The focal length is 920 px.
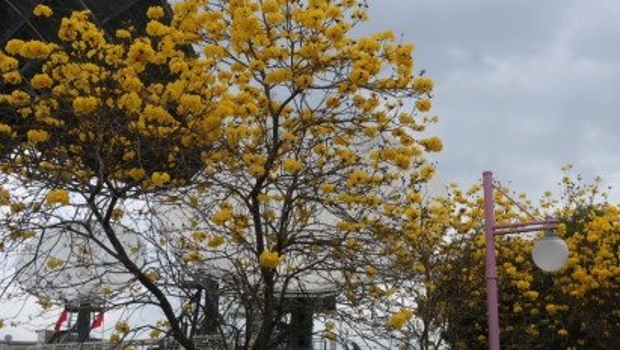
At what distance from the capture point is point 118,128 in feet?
36.6

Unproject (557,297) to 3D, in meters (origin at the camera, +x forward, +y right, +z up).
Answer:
(19.74, 5.32, -2.65)

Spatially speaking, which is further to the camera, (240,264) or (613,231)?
(613,231)

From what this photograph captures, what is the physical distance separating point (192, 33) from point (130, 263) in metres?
3.02

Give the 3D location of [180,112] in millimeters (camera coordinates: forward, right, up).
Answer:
(11459, -1608, 777)

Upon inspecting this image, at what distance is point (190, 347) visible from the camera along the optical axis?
1100 cm

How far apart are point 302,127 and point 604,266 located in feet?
32.5

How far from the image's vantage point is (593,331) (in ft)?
61.3

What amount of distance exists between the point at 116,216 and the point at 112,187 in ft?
3.99

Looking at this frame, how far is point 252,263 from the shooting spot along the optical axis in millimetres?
12250

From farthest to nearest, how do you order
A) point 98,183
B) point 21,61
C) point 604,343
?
point 21,61, point 604,343, point 98,183

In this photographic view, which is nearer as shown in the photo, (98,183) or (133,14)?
(98,183)

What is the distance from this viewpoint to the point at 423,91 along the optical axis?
1135 centimetres

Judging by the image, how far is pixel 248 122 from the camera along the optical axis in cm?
1238

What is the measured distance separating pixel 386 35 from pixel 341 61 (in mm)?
666

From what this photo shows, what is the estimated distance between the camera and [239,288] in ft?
37.7

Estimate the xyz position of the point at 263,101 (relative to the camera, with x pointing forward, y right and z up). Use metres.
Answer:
(12.00, -0.61, 0.95)

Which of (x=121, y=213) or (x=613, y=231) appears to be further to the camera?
(x=613, y=231)

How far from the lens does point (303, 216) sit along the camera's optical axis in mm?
12358

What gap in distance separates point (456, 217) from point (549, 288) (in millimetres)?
3199

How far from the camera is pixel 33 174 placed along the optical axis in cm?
1135

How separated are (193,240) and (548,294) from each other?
31.3 feet

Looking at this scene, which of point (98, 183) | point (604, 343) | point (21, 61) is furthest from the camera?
point (21, 61)
